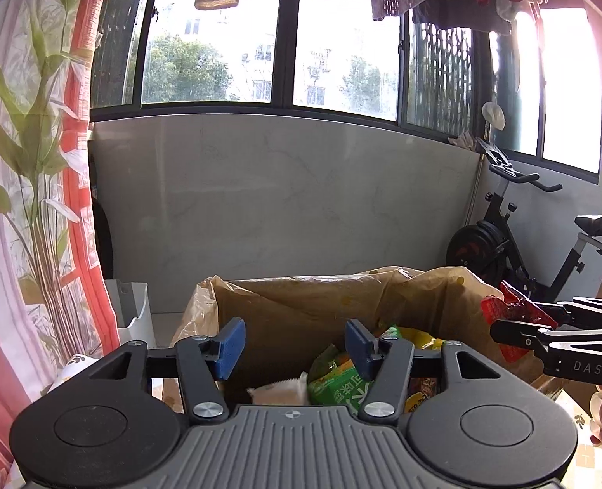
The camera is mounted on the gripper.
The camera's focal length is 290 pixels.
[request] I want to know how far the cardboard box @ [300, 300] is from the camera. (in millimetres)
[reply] 284 millimetres
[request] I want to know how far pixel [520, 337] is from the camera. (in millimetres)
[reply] 149 millimetres
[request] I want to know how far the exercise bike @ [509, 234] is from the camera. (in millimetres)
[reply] 1274 millimetres
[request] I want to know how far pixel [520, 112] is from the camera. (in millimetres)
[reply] 1407 millimetres
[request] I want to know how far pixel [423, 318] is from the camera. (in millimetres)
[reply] 318 millimetres
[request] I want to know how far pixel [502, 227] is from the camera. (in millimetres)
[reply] 1317 millimetres
